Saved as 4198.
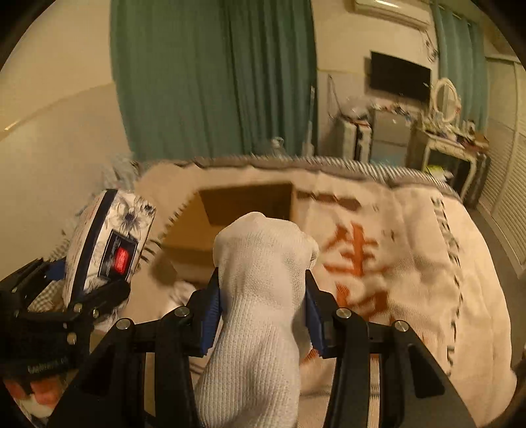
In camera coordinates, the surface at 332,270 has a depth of 36.2 centimeters.
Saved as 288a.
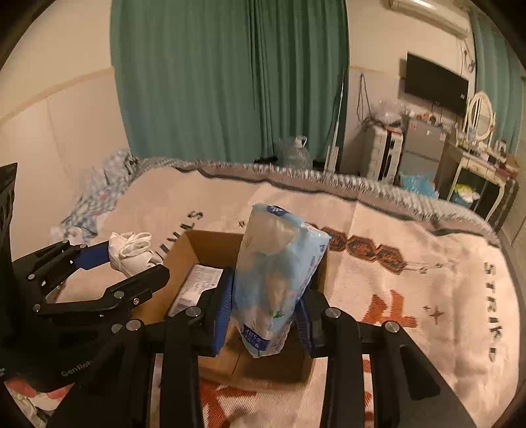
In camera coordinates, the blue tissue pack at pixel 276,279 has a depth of 8.7 centimeters.
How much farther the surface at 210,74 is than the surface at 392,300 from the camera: 84.9 centimeters.
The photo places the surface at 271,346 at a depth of 9.4 centimeters.
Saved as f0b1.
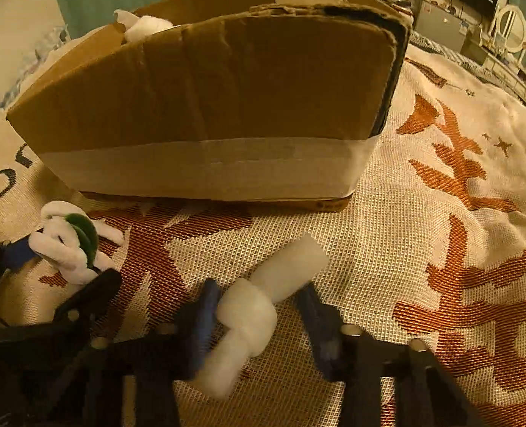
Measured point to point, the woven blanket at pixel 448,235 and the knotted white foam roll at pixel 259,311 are 13.3 centimeters apart.
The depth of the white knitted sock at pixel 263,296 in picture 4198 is 9.4 centimeters.
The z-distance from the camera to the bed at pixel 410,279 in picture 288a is 29.1 centimeters.
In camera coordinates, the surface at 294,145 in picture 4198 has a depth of 223.3 centimeters.
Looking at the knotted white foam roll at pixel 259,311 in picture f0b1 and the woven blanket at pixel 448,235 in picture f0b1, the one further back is the woven blanket.
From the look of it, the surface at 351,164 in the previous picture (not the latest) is 190.7 centimeters from the camera.
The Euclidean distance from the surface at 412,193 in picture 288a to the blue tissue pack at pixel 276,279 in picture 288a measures 61.4 centimeters.
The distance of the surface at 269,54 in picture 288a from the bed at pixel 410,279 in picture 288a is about 216.9 centimeters.
